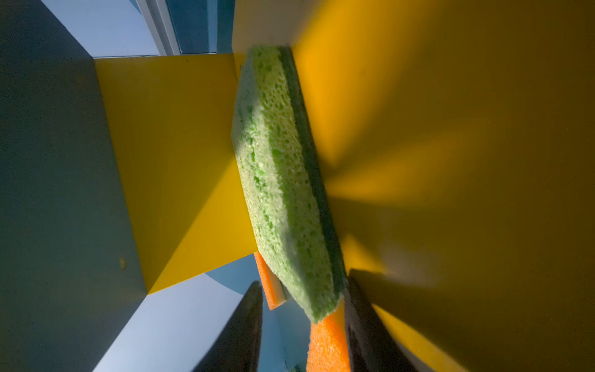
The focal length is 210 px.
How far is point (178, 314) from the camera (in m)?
0.47
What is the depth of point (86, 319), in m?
0.11
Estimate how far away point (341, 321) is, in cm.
11.5
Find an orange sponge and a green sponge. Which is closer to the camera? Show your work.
Orange sponge: pixel (327, 353), depth: about 12.4 cm
Green sponge: pixel (271, 136), depth: about 9.2 cm
Depths: 9.2 < 12.4
Closer to the camera: green sponge
